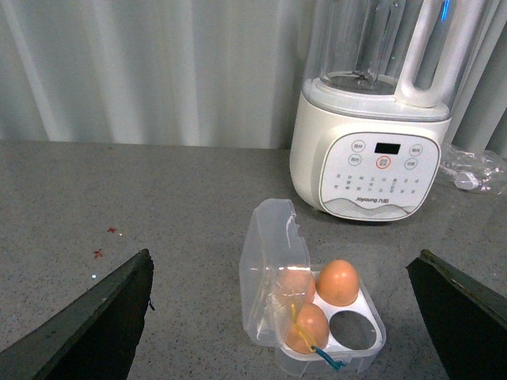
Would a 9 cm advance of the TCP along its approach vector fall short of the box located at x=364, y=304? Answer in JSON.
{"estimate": true}

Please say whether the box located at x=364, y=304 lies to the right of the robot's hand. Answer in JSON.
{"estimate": true}

